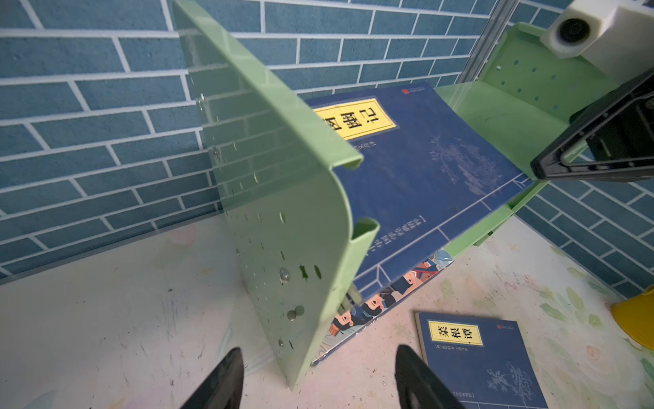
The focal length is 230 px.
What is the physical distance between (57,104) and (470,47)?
87.3 cm

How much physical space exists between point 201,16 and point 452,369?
49.5 centimetres

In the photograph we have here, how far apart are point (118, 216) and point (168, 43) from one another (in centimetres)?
29.3

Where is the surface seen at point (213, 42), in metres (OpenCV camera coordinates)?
(-0.049, -0.079, 0.107)

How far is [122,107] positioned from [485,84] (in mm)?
594

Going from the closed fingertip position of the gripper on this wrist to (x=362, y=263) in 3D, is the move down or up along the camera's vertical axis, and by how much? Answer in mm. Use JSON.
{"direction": "up", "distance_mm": 33}

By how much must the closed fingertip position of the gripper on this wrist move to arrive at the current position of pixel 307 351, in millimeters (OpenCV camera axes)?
(-7, 32, 65)

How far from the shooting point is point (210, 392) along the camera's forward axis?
6.9 centimetres

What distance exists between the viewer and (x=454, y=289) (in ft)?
1.559

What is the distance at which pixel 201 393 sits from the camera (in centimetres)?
6.8

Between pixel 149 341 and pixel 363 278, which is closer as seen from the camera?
pixel 363 278

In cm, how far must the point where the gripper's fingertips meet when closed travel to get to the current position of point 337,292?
2.6

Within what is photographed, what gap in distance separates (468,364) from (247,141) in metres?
0.465

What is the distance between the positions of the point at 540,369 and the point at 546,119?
1.294ft

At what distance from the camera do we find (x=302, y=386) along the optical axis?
0.335 metres

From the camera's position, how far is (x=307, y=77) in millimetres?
432

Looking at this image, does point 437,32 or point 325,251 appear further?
point 437,32

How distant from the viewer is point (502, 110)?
351mm

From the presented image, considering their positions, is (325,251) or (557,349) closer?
(325,251)

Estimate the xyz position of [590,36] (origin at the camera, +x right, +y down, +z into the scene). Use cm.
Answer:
(19.3, -12.5, 16.5)

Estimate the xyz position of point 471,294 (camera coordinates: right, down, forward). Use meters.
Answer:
(0.317, 0.138, 0.474)

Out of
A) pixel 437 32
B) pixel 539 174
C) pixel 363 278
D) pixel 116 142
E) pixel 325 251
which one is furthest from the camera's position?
pixel 437 32

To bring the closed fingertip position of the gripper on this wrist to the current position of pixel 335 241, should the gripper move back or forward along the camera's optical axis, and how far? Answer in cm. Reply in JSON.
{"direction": "back", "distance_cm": 2.2}

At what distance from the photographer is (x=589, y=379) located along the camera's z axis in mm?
404

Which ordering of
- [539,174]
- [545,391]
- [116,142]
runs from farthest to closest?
[545,391] → [116,142] → [539,174]

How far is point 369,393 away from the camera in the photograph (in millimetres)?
343

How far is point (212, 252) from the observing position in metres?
0.446
